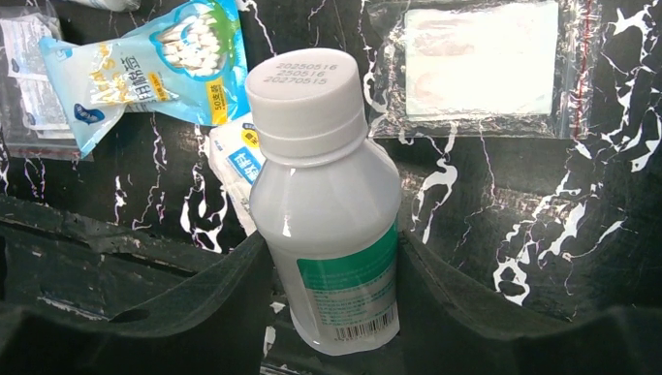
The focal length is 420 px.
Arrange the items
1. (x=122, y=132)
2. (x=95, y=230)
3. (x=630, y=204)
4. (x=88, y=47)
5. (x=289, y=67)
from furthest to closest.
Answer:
(x=95, y=230) → (x=122, y=132) → (x=88, y=47) → (x=630, y=204) → (x=289, y=67)

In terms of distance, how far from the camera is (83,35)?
33.0 cm

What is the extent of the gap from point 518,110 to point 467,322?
8.76 inches

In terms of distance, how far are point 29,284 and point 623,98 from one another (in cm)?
52.2

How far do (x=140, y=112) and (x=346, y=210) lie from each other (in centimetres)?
27.8

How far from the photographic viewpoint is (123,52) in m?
0.287

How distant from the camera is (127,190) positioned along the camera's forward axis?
355mm

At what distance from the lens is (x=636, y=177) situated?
25.3 cm

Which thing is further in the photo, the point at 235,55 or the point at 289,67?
the point at 235,55

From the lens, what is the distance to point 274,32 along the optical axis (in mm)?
290

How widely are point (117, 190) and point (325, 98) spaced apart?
1.040 feet

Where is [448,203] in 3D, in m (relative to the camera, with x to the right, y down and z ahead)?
(0.081, 0.011, 0.288)

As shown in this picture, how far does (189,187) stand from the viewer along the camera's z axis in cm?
33.8

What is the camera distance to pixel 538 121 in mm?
258

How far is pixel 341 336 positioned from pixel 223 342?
0.065 m

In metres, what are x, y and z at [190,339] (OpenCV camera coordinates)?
(-0.022, 0.024, 0.066)

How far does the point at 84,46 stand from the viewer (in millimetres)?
290

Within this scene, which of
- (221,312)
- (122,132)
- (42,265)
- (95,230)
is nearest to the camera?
(221,312)

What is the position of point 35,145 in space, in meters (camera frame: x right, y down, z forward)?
(-0.256, -0.036, 0.366)

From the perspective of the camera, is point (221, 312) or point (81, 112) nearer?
point (221, 312)

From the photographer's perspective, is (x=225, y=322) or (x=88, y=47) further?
(x=88, y=47)

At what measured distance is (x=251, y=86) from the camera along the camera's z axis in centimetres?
10.4

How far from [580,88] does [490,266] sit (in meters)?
0.129
